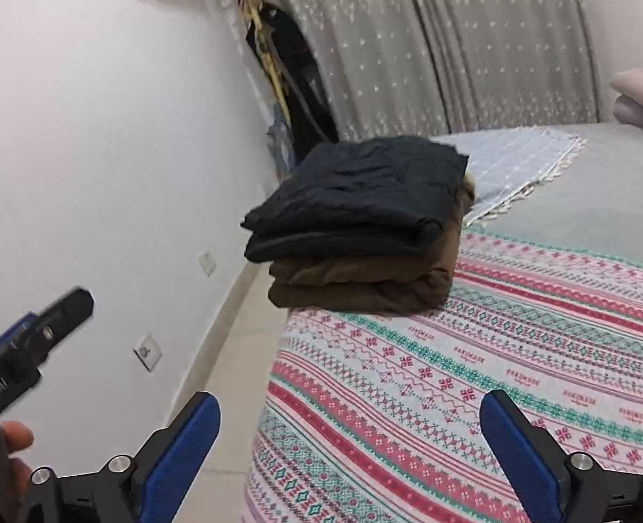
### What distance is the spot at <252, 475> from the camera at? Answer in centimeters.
~30 cm

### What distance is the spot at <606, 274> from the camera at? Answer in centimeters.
~35 cm

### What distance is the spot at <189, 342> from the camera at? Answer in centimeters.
~116 cm

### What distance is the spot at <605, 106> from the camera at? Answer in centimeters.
~162 cm

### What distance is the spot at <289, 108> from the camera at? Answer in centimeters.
~204 cm

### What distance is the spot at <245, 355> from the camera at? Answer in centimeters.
~112 cm

